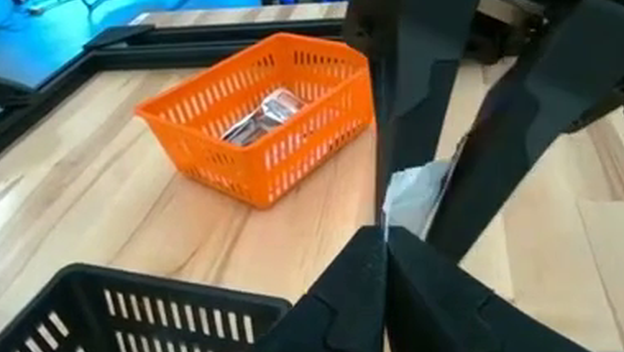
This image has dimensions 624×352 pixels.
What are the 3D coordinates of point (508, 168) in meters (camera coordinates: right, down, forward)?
(0.047, -0.002, 0.126)

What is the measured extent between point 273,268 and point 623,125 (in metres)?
0.28

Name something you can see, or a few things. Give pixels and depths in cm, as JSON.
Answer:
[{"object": "white packet", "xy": [403, 209], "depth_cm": 12.7}]

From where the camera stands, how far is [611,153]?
0.35 m

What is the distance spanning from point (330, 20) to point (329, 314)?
22.38 inches

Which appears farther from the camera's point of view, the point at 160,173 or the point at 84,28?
the point at 84,28

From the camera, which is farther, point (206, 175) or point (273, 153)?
point (206, 175)

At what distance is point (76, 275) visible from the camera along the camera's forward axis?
0.806 ft

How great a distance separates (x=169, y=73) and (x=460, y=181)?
0.50m

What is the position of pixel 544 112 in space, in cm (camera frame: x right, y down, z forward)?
(5.7, -1.6, 12.8)

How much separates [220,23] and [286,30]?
4.17 inches

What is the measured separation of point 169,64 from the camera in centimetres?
58.2

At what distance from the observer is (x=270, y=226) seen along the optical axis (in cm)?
34.2

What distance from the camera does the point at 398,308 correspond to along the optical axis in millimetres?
86

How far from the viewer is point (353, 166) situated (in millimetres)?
383

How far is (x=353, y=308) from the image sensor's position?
0.231 feet

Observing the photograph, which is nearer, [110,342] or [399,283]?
[399,283]

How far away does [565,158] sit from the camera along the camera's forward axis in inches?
14.01
